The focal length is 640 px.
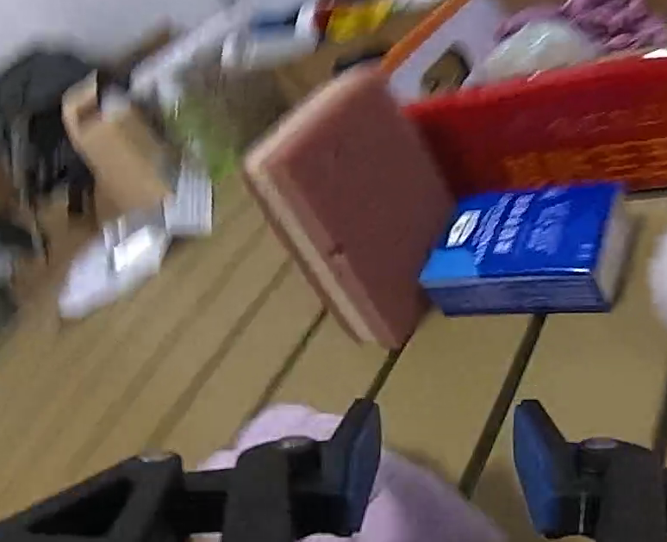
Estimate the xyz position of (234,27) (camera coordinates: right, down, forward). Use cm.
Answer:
(-10.4, -23.8, 59.9)

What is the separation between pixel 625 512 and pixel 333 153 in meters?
0.190

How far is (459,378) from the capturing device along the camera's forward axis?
0.771 feet

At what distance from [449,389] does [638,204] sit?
115 millimetres

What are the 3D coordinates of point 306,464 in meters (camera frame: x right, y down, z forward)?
(-0.005, 0.032, 0.102)

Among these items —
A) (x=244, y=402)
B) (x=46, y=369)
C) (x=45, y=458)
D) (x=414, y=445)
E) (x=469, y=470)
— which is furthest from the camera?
(x=46, y=369)

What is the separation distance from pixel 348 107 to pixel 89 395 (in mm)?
265

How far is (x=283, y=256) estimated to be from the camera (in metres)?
0.397

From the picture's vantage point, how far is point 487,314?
0.831ft

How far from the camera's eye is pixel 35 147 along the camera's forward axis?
138.9 cm

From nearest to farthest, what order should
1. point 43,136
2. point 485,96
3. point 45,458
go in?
point 485,96 < point 45,458 < point 43,136

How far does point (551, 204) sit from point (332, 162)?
8.7cm

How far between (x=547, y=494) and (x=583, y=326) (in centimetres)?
13.9

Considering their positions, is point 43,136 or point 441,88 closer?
point 441,88

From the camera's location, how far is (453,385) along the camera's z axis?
0.765 feet

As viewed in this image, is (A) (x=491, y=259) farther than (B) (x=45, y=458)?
No

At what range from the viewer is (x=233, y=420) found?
290 mm

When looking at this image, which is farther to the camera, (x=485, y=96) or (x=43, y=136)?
(x=43, y=136)

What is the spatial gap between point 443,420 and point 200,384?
0.155m

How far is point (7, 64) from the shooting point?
154.4 cm

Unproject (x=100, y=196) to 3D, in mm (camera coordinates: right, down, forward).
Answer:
(-347, -106, 903)

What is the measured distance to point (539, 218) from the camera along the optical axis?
0.238m

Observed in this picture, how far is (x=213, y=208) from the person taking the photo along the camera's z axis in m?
0.545
